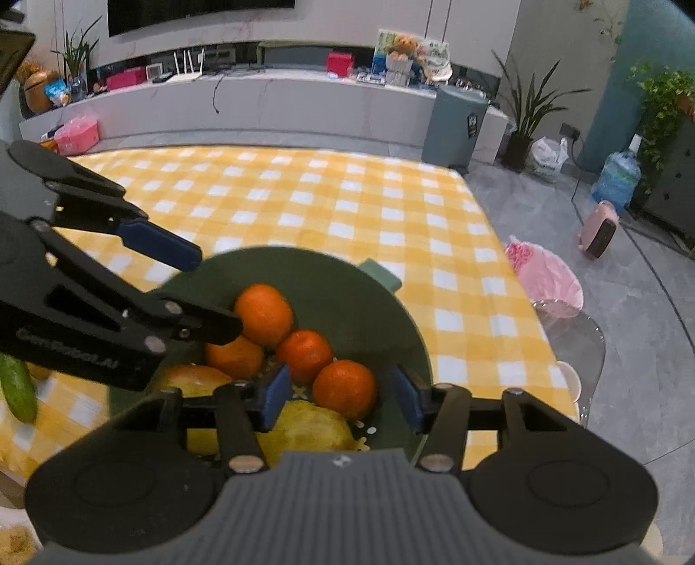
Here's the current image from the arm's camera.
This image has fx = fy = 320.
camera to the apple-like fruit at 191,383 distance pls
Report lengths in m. approx. 0.183 m
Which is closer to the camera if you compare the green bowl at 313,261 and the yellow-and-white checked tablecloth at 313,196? the green bowl
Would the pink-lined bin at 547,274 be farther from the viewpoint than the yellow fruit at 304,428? yep
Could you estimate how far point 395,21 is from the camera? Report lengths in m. approx. 1.288 m
